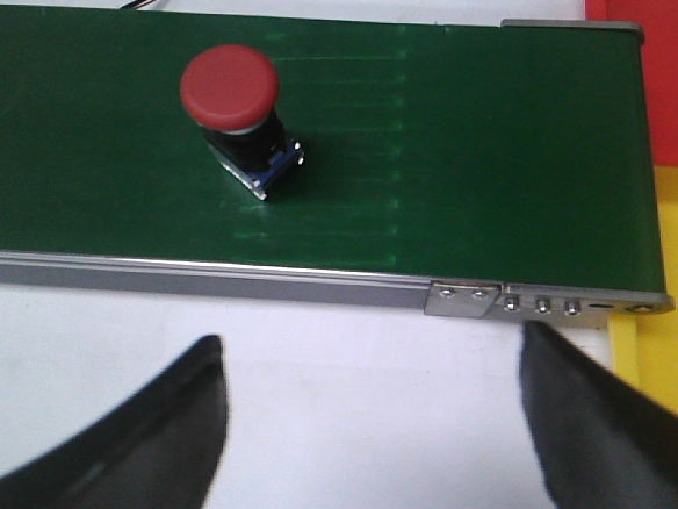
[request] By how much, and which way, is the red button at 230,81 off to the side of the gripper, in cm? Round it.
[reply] 6 to the left
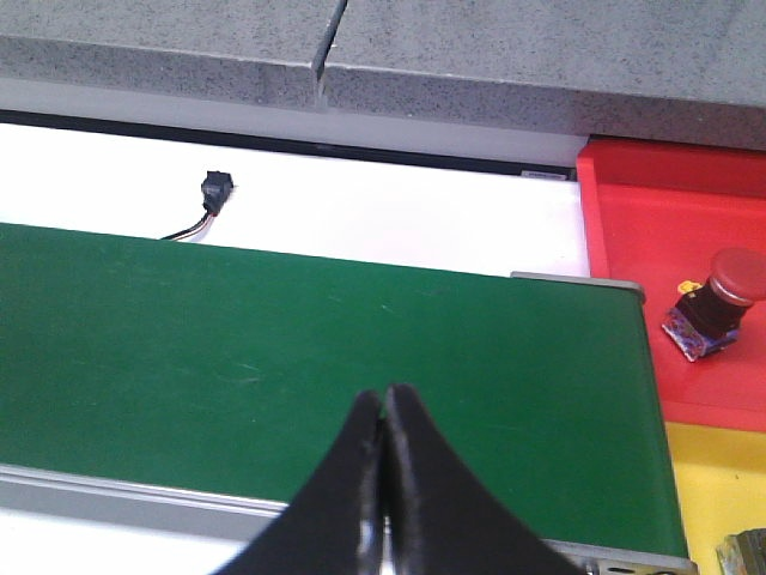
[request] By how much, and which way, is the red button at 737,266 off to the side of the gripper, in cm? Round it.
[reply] 21 to the right
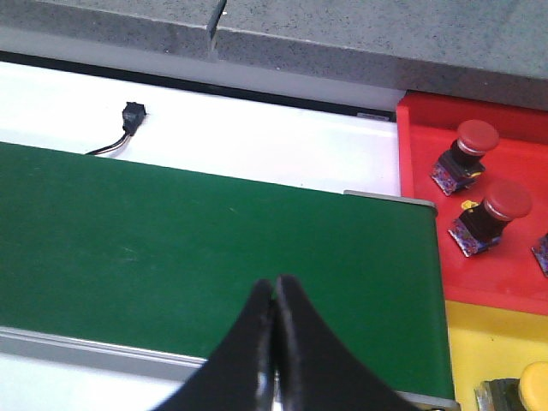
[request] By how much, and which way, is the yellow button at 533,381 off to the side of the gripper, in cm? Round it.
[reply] 16 to the right
